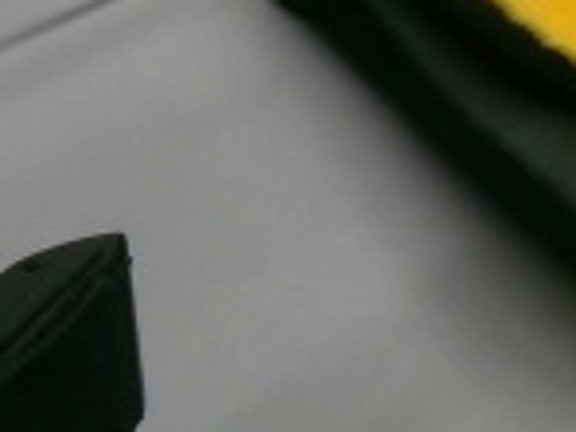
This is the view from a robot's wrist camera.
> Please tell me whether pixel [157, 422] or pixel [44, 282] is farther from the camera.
Comparing pixel [157, 422] with pixel [44, 282], the object at greater depth is pixel [157, 422].
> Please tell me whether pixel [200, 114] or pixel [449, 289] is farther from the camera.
Comparing pixel [200, 114] with pixel [449, 289], the object at greater depth is pixel [200, 114].
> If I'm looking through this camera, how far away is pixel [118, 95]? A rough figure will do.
The camera is separated from pixel [118, 95] by 215mm.
